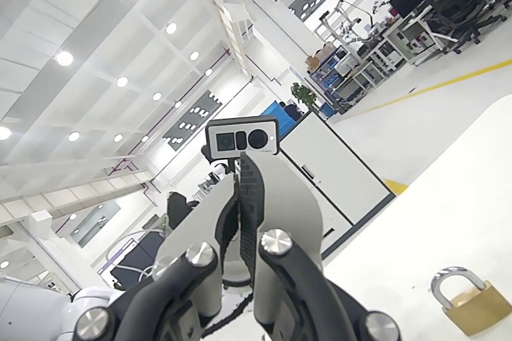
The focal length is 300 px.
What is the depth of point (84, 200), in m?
5.915
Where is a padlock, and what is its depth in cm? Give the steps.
Position in the image: (481, 306)
Endpoints: (448, 317), (486, 281)
Span in the image = √((486 - 448)² + (317 - 281)²) = 52 px
True span ≈ 4.5 cm
Depth = focal length × true span / span in the image = 300 × 4.5 / 52 = 26.0 cm
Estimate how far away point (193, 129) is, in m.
6.346
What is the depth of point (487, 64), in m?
2.705
